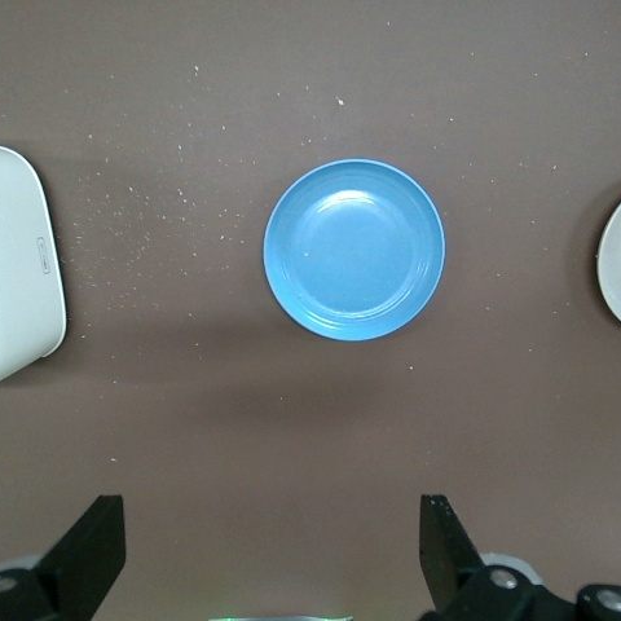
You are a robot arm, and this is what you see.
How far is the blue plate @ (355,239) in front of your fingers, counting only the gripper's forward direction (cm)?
About 41.0 centimeters, forward only.

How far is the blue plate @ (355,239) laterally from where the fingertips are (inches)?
Roughly 2.5 inches to the right for the blue plate @ (355,239).

